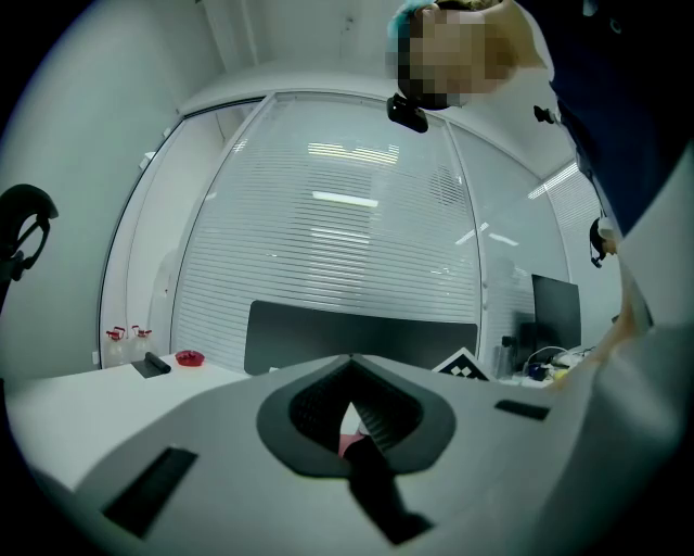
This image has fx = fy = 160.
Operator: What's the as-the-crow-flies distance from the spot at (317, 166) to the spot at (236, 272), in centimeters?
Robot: roughly 52.4 centimeters
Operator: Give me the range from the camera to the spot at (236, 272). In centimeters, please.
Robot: roughly 48.7 centimeters
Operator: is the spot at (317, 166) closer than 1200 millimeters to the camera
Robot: yes
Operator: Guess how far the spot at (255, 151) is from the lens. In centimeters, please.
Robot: roughly 59.6 centimeters
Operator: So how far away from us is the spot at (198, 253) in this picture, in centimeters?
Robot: roughly 48.1 centimeters
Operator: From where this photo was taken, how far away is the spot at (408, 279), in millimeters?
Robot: roughly 545 millimeters
